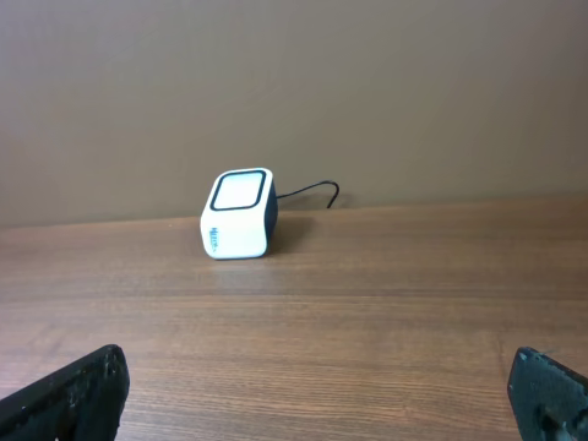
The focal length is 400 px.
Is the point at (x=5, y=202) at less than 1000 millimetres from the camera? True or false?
true
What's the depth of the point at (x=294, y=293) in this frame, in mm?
444
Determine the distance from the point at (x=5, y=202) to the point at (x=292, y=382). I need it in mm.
762
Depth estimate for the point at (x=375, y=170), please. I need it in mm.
616
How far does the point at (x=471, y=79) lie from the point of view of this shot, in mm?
527
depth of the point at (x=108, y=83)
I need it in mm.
652
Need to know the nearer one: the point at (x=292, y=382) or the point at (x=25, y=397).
point at (x=25, y=397)
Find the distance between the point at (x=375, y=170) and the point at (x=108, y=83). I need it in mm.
449
